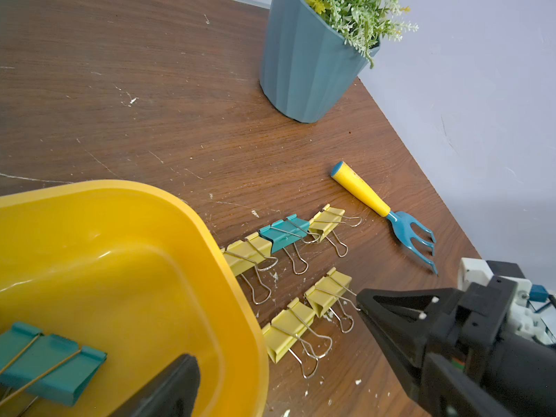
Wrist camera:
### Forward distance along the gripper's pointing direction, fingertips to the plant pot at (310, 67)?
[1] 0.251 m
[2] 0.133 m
[1]

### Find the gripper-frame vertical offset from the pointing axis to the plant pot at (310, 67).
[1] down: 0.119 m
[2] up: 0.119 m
[2]

